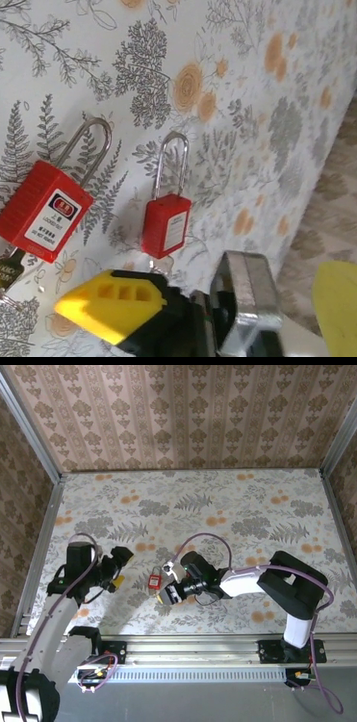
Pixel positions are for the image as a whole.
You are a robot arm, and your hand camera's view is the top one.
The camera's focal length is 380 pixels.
Q1. What is the lateral distance, with direction, from the gripper tips to the shackle located at (85, 143)? Answer in m.
A1. Something like 0.035m to the left.

Q2. How far is it, along the gripper's heading, from the fingertips to the shackle located at (85, 143)? Answer in m.
A2. Approximately 0.144m.

